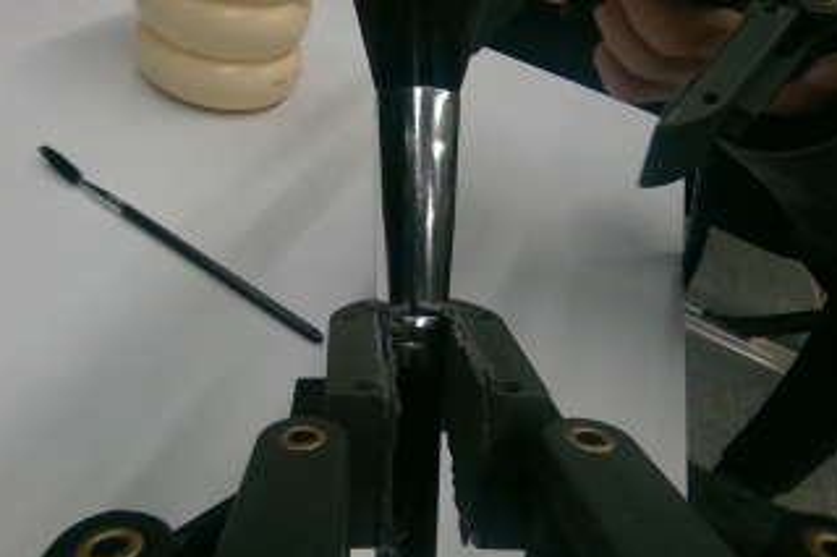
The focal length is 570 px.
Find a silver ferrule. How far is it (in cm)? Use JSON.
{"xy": [419, 111], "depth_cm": 8.0}
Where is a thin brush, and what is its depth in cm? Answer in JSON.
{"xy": [53, 158], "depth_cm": 27.5}
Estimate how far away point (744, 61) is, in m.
0.130
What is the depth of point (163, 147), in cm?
31.1
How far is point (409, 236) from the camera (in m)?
0.085
